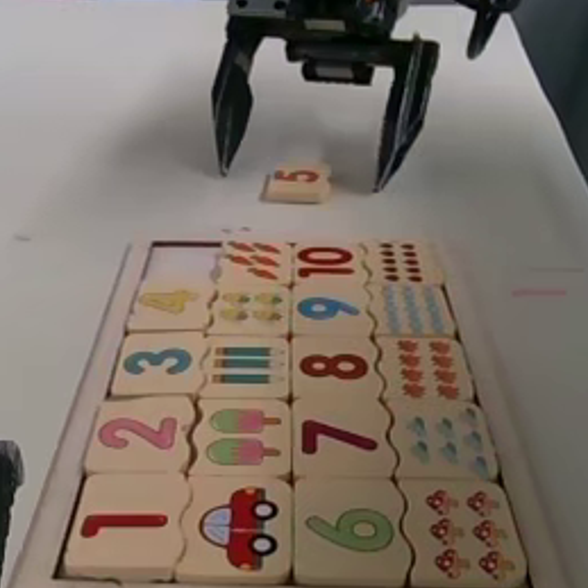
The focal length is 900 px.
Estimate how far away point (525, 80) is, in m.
0.555
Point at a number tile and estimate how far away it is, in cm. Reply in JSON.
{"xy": [353, 543], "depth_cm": 22.0}
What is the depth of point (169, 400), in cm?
26.9
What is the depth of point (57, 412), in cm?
26.9
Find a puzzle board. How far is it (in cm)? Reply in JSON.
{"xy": [291, 448], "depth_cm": 25.2}
